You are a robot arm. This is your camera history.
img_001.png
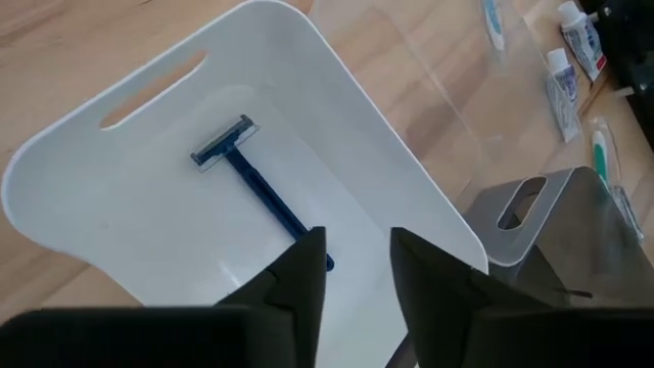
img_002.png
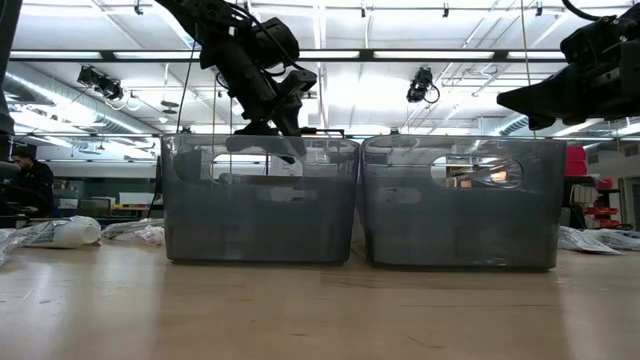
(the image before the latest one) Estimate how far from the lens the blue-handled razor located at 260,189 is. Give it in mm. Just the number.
208
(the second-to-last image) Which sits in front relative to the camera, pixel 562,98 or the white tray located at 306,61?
white tray located at 306,61
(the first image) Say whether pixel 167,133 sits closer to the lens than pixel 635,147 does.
Yes
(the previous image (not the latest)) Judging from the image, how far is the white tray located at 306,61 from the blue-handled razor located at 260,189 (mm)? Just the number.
82
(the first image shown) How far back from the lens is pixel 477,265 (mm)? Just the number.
194
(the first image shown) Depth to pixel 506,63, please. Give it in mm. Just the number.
336
